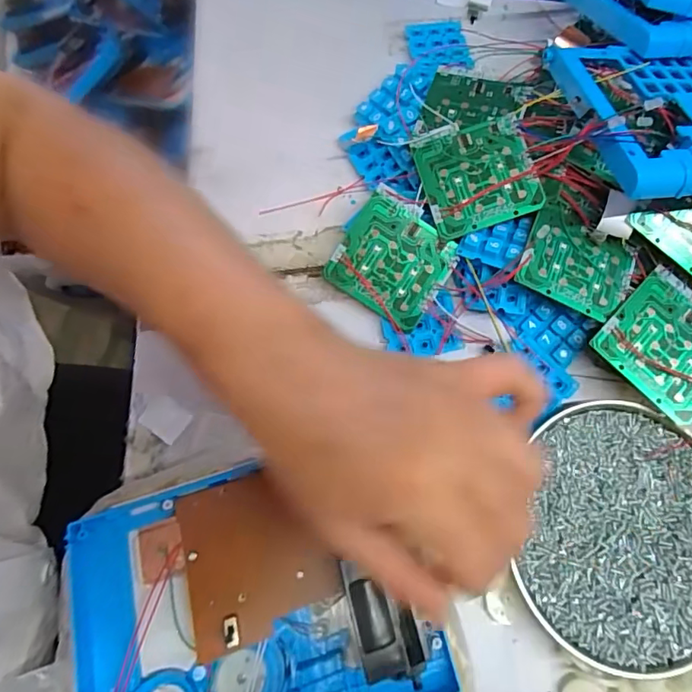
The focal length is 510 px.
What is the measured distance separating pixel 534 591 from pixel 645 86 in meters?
0.316

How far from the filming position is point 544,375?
0.328 metres

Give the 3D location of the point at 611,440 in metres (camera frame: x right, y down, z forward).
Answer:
(0.166, 0.058, 0.308)

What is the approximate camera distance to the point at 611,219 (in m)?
0.291

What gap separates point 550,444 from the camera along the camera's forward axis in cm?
31.0

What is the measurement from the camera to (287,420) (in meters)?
0.204

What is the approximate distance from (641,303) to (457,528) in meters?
0.204

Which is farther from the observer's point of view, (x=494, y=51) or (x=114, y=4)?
(x=114, y=4)

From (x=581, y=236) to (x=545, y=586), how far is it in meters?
0.208

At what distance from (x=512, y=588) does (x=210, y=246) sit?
24.6cm

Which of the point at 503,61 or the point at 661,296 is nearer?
the point at 661,296

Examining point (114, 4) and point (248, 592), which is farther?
point (114, 4)

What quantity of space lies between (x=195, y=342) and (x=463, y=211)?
18.2cm

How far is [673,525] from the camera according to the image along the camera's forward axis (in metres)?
0.289

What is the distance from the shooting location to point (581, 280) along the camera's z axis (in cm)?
30.2

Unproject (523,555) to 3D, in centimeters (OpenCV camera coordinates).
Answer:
(10.4, 11.7, 30.0)

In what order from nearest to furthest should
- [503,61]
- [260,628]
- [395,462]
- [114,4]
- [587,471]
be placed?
[395,462], [260,628], [587,471], [503,61], [114,4]

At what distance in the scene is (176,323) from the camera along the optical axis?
24.3 cm

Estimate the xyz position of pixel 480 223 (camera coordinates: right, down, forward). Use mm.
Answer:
(88, -80, 315)

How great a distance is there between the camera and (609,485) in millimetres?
305

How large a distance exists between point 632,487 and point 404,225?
21.6cm

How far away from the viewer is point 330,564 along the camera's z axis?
0.288 m

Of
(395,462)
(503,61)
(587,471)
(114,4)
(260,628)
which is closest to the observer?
(395,462)
